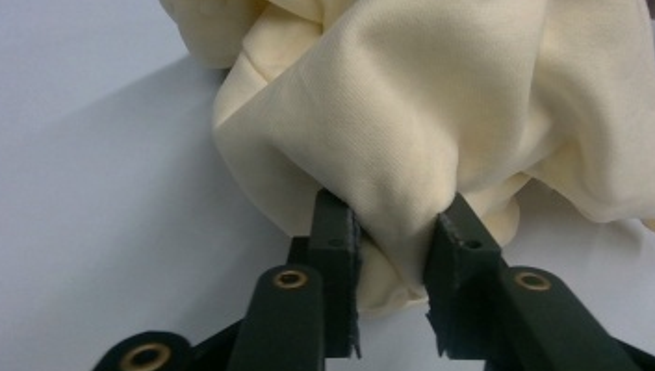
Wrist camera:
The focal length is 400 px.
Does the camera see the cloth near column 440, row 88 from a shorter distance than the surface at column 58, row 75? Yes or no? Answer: yes
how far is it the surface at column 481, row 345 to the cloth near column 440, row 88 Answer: It's about 53 millimeters.
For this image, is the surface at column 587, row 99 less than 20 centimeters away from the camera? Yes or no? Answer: yes
